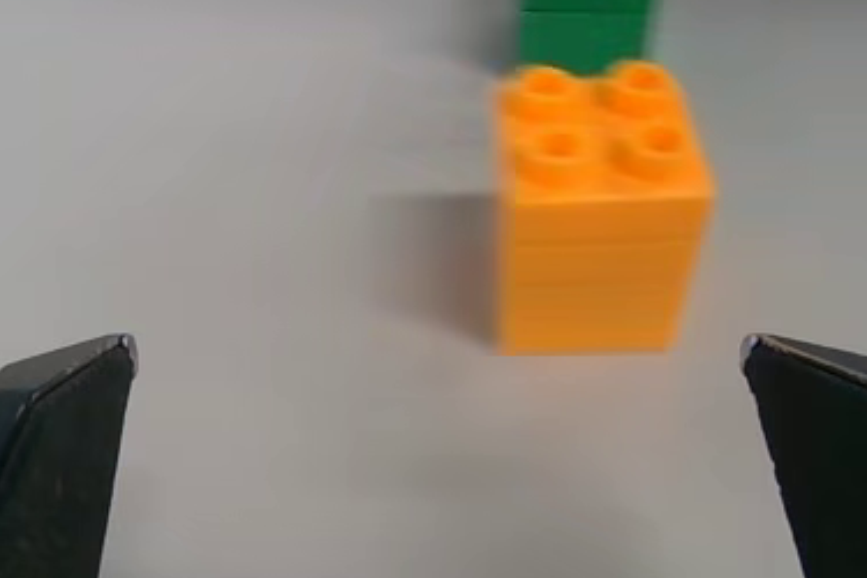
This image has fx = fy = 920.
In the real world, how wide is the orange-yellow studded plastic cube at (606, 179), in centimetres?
Approx. 3 centimetres.

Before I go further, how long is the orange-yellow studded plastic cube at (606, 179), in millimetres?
Approx. 46 millimetres.

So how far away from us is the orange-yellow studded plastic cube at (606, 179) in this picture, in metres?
Approx. 0.14 metres.

